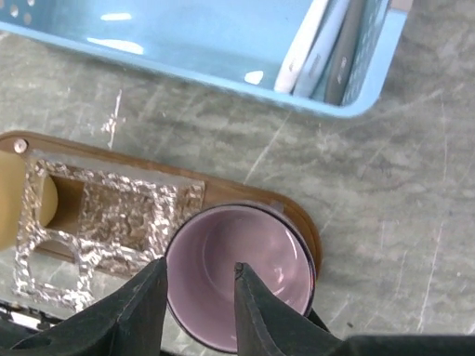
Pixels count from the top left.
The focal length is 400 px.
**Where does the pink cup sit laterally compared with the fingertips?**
1.0in right

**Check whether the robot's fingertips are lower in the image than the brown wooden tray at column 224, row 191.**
Yes

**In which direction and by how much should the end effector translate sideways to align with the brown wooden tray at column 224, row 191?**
0.5in right

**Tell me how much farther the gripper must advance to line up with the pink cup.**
Approx. 4.2in

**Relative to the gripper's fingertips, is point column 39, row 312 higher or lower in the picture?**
Lower

